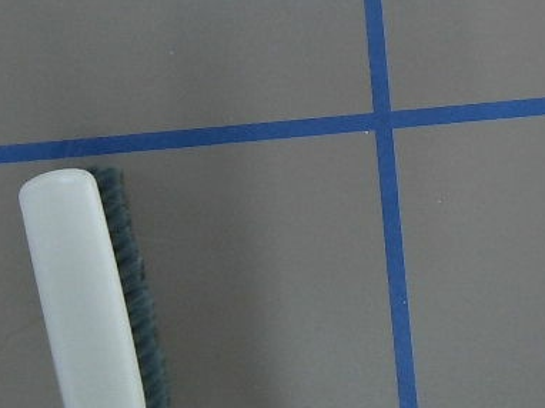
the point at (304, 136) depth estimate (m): 0.37
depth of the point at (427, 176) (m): 0.36
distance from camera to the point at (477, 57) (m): 0.36
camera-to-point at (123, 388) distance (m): 0.33
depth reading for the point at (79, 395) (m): 0.33
